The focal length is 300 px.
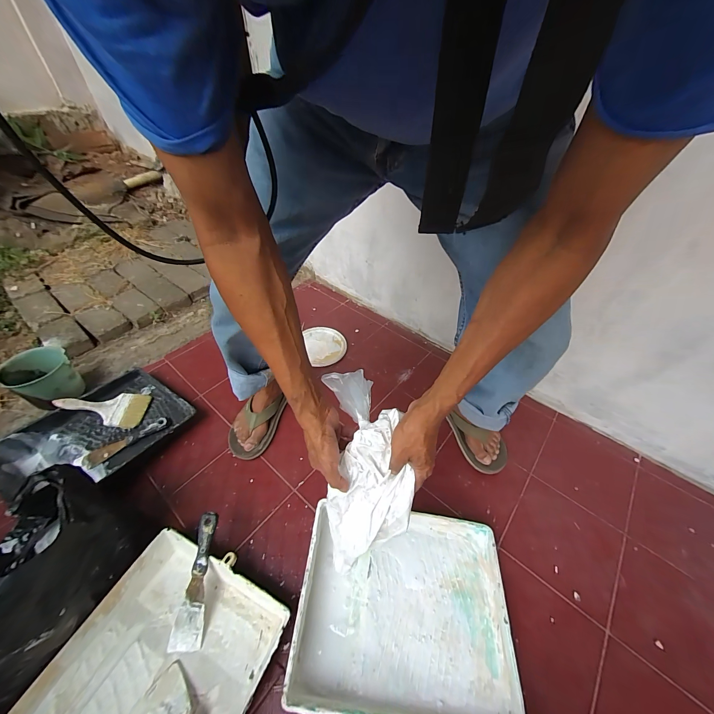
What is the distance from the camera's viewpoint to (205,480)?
0.708 m

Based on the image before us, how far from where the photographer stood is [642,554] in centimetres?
62.4

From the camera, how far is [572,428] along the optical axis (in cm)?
83.1

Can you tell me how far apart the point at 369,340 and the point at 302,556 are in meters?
0.664

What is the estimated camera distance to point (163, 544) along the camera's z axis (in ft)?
1.869

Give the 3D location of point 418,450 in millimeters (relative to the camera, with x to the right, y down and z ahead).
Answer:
(74, 112, 360)

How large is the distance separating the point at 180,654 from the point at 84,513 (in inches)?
10.94

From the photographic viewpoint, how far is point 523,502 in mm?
688

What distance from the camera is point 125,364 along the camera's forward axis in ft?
3.148

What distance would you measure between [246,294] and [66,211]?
1.887m

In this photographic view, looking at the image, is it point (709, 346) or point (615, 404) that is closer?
point (709, 346)

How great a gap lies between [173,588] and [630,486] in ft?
3.357

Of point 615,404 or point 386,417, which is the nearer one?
point 386,417

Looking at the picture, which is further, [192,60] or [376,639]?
[376,639]

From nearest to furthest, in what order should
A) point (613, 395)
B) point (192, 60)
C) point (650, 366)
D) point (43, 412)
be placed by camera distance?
point (192, 60) < point (650, 366) < point (613, 395) < point (43, 412)

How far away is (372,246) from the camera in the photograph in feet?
3.350

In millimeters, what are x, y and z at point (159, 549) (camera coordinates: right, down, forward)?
(-372, 363, 564)

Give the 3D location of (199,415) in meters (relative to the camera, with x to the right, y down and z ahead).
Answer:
(-0.433, 0.161, 0.822)

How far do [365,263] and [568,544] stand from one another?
37.12 inches

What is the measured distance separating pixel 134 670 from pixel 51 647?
122 millimetres

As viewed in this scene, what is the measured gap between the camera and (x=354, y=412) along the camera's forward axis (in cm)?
43.2

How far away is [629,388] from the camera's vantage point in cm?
69.8

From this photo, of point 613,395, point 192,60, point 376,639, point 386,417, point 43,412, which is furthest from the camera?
point 43,412
